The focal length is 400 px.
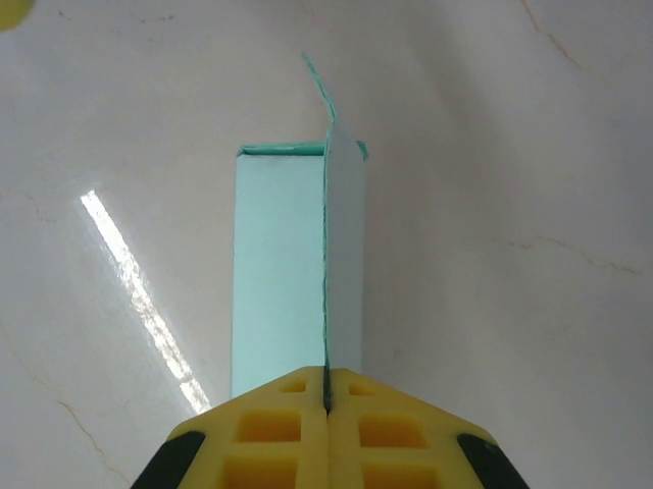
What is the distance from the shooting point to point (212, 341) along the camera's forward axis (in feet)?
0.761

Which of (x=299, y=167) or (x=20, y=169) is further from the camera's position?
(x=20, y=169)

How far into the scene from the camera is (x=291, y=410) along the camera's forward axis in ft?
0.231

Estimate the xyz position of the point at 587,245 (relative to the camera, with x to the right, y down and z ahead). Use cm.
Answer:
(15.2, 0.0, 23.0)

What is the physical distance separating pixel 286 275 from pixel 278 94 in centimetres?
14.0

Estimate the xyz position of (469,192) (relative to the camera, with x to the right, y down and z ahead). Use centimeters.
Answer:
(8.3, -3.0, 23.0)

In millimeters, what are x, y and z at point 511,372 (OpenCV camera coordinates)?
(109, 74, 231)

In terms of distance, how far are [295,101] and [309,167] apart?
0.386 feet

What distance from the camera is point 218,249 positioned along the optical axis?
231 mm

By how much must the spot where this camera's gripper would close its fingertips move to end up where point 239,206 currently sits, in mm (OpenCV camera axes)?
(-29, -46, 36)

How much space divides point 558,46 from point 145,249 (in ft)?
0.869

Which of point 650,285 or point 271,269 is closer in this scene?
point 271,269

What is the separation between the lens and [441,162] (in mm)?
229

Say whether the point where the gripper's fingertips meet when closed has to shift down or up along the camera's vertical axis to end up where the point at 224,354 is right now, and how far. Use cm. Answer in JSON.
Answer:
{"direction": "down", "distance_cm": 3.0}

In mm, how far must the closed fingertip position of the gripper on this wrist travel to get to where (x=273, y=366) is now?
39

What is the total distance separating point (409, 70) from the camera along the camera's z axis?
0.229 m

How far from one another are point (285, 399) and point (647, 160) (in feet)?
0.851

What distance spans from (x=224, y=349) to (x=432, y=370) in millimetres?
121

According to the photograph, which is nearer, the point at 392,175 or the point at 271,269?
the point at 271,269

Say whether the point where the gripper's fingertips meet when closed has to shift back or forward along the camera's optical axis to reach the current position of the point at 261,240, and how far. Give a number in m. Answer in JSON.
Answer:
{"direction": "forward", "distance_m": 0.035}

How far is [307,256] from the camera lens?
0.127 m

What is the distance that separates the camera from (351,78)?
229 millimetres

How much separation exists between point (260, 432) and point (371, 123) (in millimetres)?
192

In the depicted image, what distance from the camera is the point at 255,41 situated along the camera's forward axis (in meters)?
0.228

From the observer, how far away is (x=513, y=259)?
9.07 inches
